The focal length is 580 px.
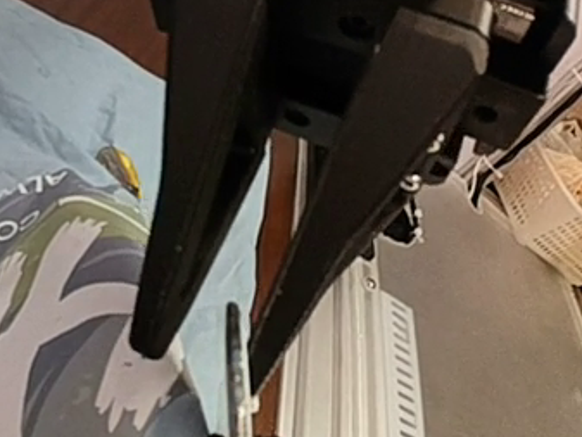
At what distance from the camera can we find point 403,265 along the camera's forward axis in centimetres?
52.6

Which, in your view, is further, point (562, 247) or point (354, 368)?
point (562, 247)

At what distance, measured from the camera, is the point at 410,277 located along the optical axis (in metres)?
0.519

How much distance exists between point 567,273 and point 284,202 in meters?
0.561

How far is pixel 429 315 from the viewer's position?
0.501 m

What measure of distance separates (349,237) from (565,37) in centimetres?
6.3

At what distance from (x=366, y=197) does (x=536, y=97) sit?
0.170 feet

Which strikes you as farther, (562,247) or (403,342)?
(562,247)

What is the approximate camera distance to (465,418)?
439 millimetres

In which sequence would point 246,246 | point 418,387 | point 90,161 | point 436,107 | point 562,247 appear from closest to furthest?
1. point 436,107
2. point 90,161
3. point 246,246
4. point 418,387
5. point 562,247

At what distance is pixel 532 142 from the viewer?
0.738 m

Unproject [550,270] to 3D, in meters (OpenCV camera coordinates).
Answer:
(0.386, 0.082, 0.809)

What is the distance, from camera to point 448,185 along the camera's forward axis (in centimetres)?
73.0

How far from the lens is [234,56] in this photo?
10.5 cm

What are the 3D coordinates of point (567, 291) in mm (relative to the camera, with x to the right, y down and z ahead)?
(415, 115, 807)

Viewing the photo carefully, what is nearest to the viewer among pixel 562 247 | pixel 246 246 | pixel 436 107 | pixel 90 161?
pixel 436 107

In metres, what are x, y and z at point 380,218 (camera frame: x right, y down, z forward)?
(0.017, 0.000, 0.112)

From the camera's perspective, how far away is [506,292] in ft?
2.128

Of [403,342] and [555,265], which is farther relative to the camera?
[555,265]

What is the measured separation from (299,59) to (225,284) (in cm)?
23.0

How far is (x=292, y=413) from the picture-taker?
13.13 inches

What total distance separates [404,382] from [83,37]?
0.360 metres

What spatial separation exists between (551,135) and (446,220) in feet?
1.045
